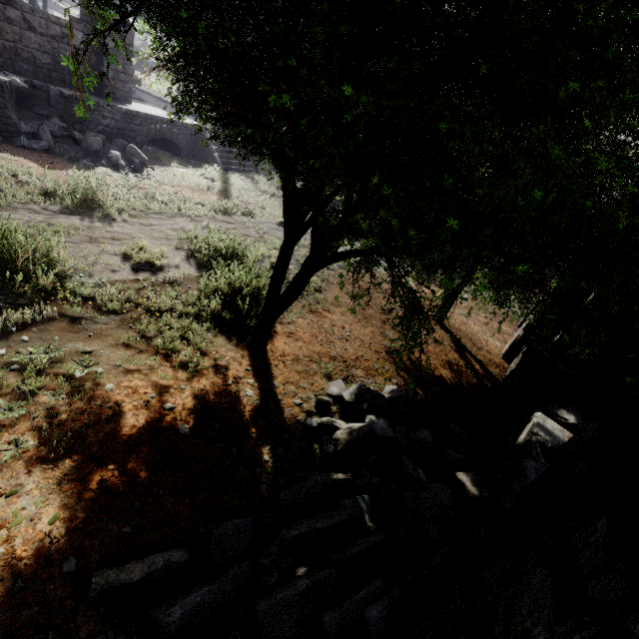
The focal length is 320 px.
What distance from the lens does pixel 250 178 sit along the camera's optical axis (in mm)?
17766

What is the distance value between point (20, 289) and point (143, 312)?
5.28ft

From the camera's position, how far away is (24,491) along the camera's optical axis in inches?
112

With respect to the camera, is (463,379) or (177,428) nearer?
(177,428)

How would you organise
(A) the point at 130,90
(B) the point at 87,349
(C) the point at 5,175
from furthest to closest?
(A) the point at 130,90 → (C) the point at 5,175 → (B) the point at 87,349

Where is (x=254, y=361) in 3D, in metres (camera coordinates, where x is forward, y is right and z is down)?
(5.51, -1.13, 0.73)

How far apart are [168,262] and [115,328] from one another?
251 centimetres

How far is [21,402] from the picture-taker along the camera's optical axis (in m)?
3.51

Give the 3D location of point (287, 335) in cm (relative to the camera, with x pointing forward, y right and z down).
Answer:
(656, -67, 34)

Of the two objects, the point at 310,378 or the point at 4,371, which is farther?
the point at 310,378

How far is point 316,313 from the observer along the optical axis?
7.89 metres

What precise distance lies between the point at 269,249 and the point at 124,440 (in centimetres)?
753

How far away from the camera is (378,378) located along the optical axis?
6.44 metres

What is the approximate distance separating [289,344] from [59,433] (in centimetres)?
374

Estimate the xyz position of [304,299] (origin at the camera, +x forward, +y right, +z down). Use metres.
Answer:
(8.29, -0.40, -0.53)

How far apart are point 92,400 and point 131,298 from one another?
2.39 meters

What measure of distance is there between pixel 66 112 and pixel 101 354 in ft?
39.9

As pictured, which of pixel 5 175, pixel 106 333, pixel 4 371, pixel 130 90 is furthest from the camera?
pixel 130 90

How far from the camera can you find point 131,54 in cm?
1316

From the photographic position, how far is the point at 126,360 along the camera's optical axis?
4.52 m

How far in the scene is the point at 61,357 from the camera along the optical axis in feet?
13.7

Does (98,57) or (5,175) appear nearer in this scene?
(5,175)

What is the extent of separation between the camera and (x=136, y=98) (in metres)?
16.1
